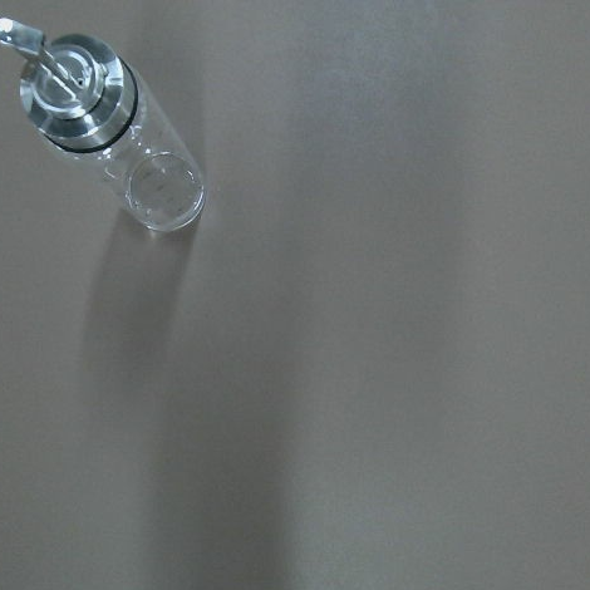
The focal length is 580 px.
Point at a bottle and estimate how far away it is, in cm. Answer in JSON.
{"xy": [97, 113], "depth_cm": 26.8}
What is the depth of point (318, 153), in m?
0.423
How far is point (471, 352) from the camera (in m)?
0.401
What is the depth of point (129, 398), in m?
0.418
